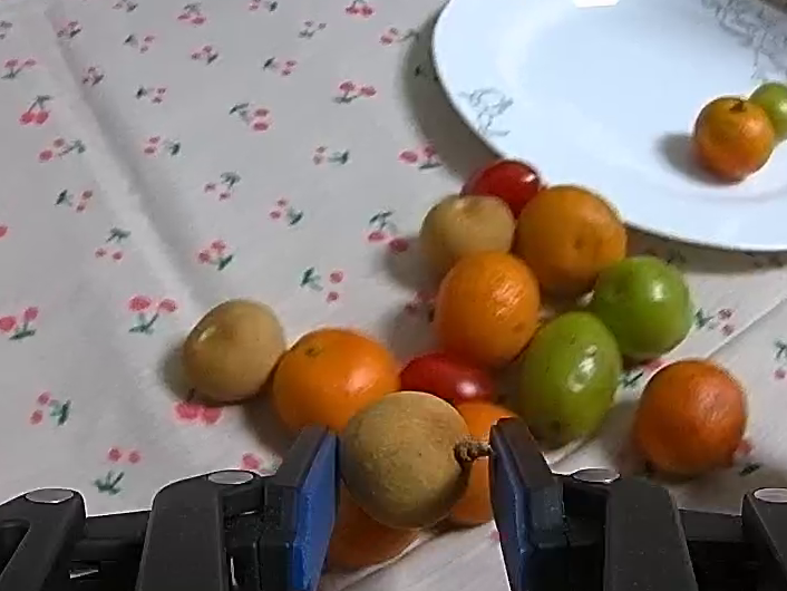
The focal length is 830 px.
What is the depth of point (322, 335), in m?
0.216
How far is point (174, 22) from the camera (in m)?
0.349
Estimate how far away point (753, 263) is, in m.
0.278
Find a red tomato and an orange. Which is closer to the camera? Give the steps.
Red tomato: pixel (508, 182), depth ≈ 26.7 cm
Orange: pixel (489, 303), depth ≈ 22.4 cm
Depths: 22.4 < 26.7
Answer: orange
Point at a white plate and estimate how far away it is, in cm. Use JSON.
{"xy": [583, 66], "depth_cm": 34.9}
